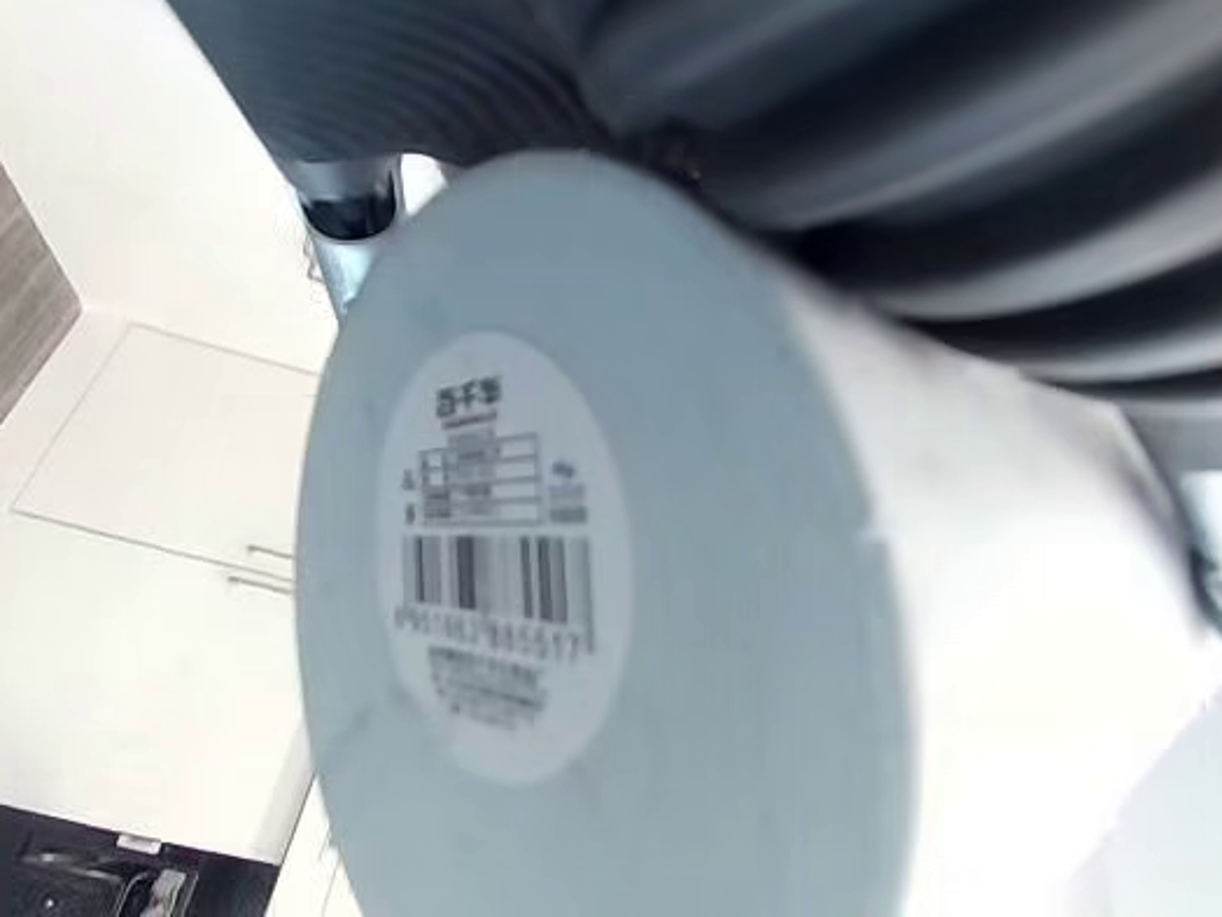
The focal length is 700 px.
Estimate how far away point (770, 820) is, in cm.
5.6
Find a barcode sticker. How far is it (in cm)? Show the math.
Position in the image: (490, 556)
Opposite edges: (503, 332), (503, 780)
Span in pixels = 780 − 332 = 448 px
Actual span ≈ 4.7 cm
Depth = focal length × actual span ÷ span in pixels = 700 × 4.7 ÷ 448 = 7.3 cm
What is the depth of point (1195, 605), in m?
0.077
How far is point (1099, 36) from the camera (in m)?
0.049
